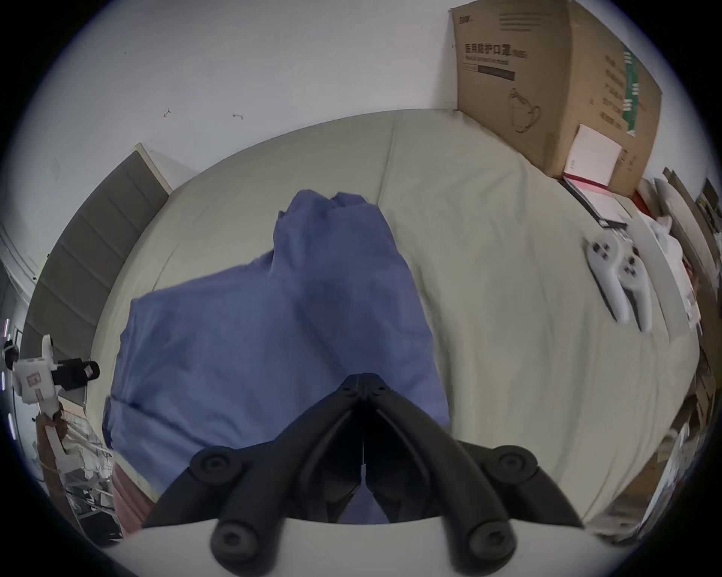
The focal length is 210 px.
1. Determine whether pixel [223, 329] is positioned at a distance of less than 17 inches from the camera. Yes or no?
Yes.
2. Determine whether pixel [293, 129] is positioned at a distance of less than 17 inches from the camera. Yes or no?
No.
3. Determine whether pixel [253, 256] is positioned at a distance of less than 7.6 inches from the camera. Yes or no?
No.
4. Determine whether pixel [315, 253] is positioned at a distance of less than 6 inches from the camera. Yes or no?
No.
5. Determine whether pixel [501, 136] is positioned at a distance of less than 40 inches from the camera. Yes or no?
Yes.
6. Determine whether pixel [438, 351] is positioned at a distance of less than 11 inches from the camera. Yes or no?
Yes.
